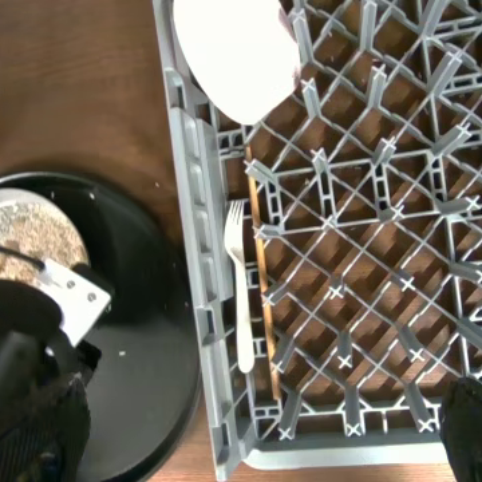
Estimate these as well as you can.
Operator: Sideways adjustment for the round black tray at pixel (143, 387)? (Unit: inches) Roughly is fine. Number only. Positive means right.
Robot: -5
Operator: Distance the end effector must still advance to come level with the round black tray at pixel (143, 387)? (Unit: inches) Roughly is fine. Number only.
Robot: 11
